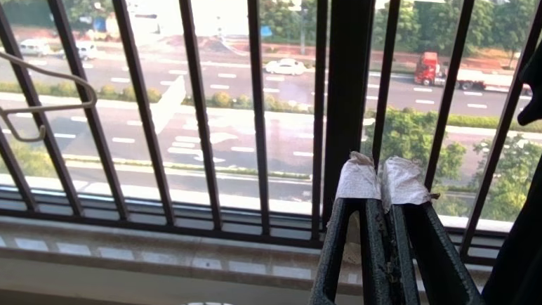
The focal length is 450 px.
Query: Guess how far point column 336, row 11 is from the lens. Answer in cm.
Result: ~83.9 centimeters
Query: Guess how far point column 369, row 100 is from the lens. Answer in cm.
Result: ~97.4 centimeters
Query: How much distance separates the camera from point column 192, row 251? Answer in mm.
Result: ~1231 millimeters
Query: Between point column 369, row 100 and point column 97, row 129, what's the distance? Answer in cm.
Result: ~61.8 centimeters
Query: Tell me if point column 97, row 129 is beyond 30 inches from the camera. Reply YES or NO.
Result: YES
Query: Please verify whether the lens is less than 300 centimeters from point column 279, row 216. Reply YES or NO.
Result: YES
